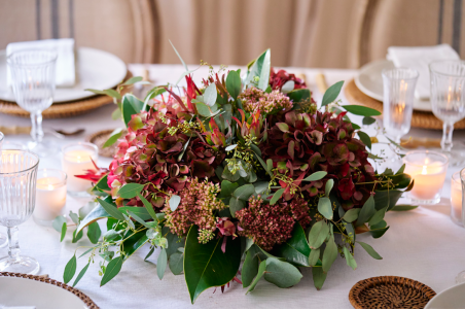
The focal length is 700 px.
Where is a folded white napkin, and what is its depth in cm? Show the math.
Position in the image: (421, 62)
Opposite edges: (388, 59), (459, 59)
Size in pixels = 459 - 388 = 71 px
Real size ≈ 13.2 cm
Distance = focal length · real size / size in pixels = 700 · 13.2 / 71 = 130.1 cm
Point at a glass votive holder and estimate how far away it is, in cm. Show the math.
Position in the image: (49, 196)
Opposite edges: (44, 225), (54, 169)
Size in pixels = √((54 - 44)² + (225 - 169)²) = 57 px
Real size ≈ 7.3 cm
Distance = focal length · real size / size in pixels = 700 · 7.3 / 57 = 89.6 cm
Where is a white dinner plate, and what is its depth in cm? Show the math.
Position in the image: (376, 82)
Opposite edges: (360, 71), (431, 110)
Size in pixels = √((431 - 360)² + (110 - 71)²) = 81 px
Real size ≈ 14.3 cm
Distance = focal length · real size / size in pixels = 700 · 14.3 / 81 = 123.6 cm
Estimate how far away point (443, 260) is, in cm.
85.1
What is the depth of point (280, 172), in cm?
80.1
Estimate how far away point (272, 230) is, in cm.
78.2
